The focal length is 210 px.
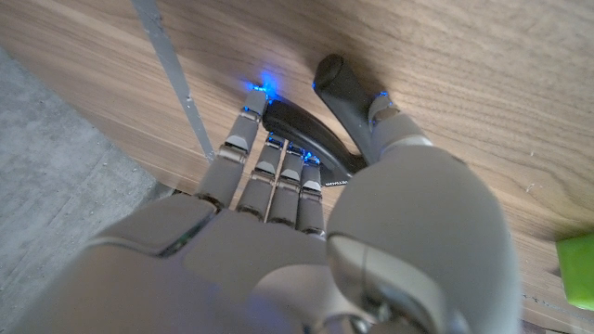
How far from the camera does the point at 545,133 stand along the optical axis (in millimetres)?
84
